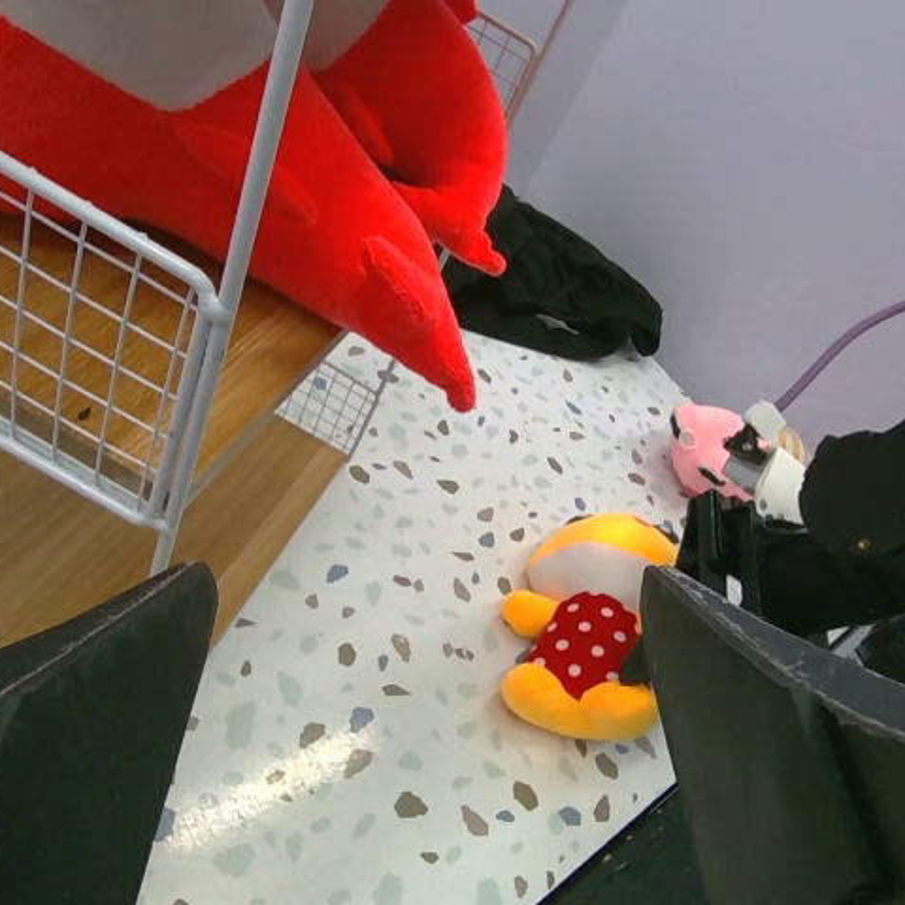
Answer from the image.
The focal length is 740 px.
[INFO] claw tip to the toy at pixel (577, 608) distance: 376 mm.
